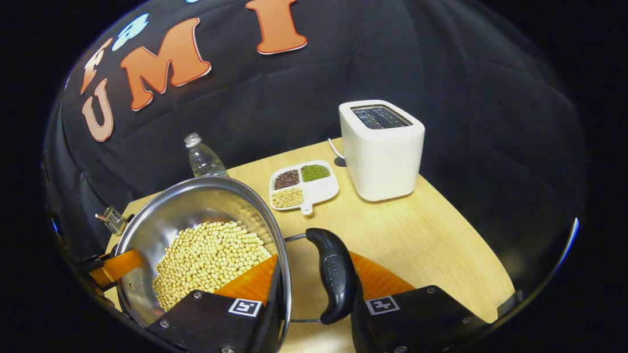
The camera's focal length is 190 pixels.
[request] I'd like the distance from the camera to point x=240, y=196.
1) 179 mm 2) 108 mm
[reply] 1
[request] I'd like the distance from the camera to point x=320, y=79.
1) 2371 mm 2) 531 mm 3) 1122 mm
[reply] 2
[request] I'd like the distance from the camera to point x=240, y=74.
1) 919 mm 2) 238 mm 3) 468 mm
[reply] 3
